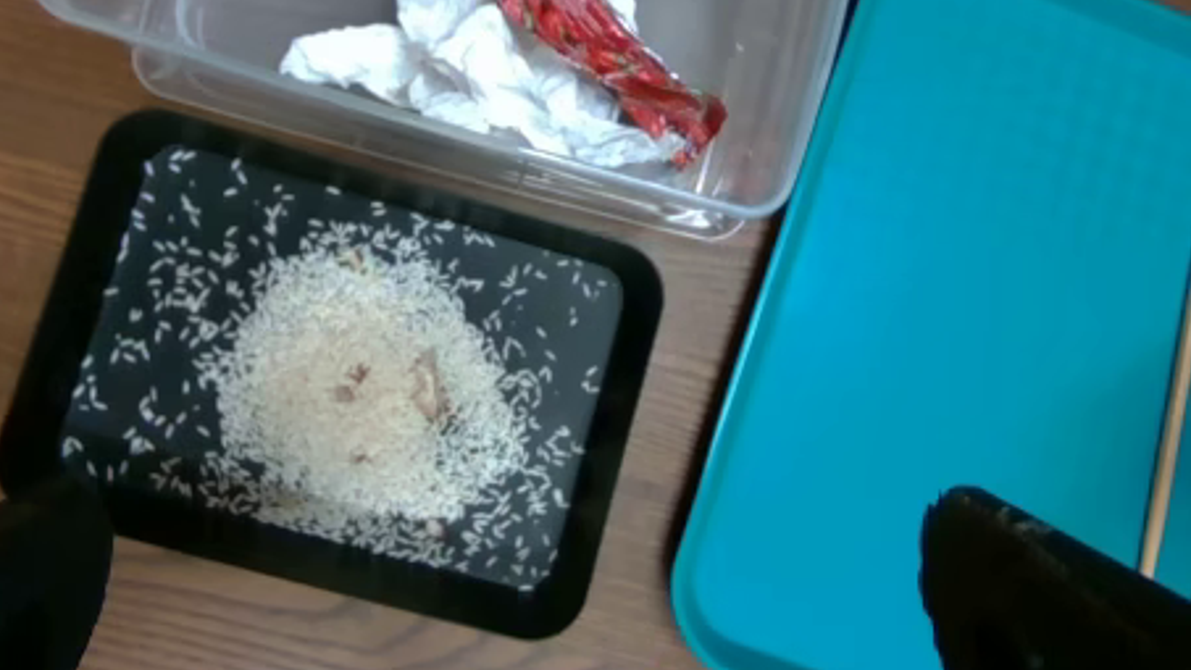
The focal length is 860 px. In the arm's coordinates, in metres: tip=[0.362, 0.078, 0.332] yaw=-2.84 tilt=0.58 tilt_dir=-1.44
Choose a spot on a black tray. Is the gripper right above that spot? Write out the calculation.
Black tray: pixel (159, 140)
Going straight down, the gripper lands at: (444, 359)
Offset right in the picture ≈ -0.143 m
Offset up in the picture ≈ 0.107 m
Picture right, in the arm's axes = (cos(yaw), sin(yaw)) = (cos(-2.84), sin(-2.84)) = (-0.955, -0.297)
Picture up, in the arm's axes = (-sin(yaw), cos(yaw)) = (0.297, -0.955)
Move = offset right × picture right + offset up × picture up = -0.143 × (-0.955, -0.297) + 0.107 × (0.297, -0.955) = (0.168, -0.060) m
Goal = tip + move = (0.362, 0.078) + (0.168, -0.060) = (0.530, 0.018) m
Length of the move = √(0.168² + (-0.060)²) = 0.178 m
Lined up (within 0.02 m)? 0.178 ≥ 0.02, so no
